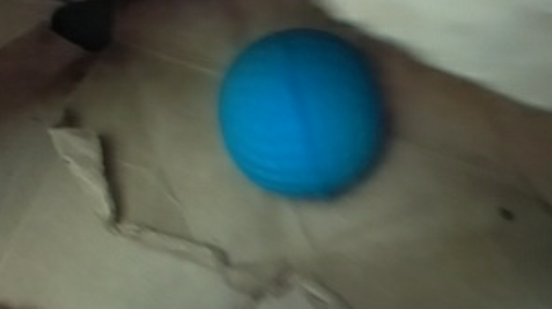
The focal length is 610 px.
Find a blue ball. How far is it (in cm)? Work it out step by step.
Location: (299, 98)
Edges: (301, 30), (301, 197)
Apparent span = 197 - 30 = 167 px
True span ≈ 3.8 cm
Depth = focal length * true span / apparent span = 610 * 3.8 / 167 = 13.9 cm
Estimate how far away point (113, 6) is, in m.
0.163
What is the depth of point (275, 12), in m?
0.162
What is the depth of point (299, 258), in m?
0.158
